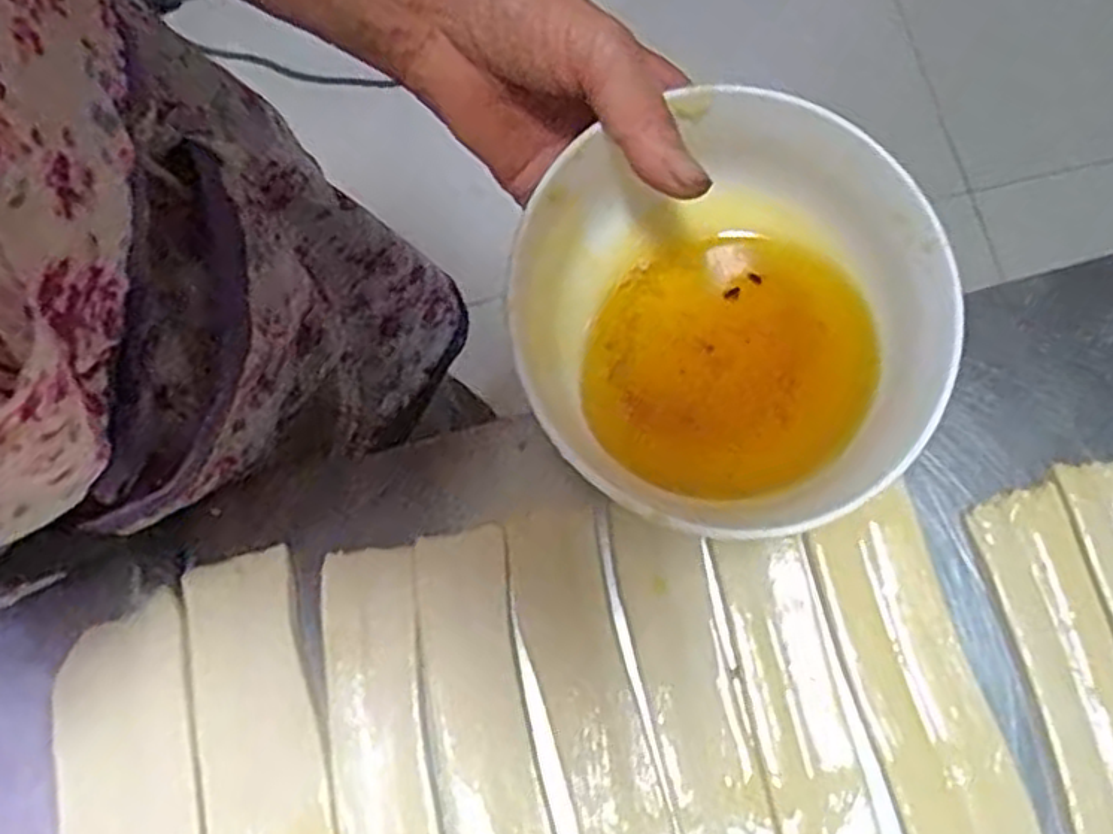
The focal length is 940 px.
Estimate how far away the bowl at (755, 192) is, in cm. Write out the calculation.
Opposite edges: (506, 306), (962, 306)
True size: about 16.2 cm
Size in pixels = 962 - 506 = 456 px
Depth = focal length * true size / size in pixels = 940 * 16.2 / 456 = 33.4 cm
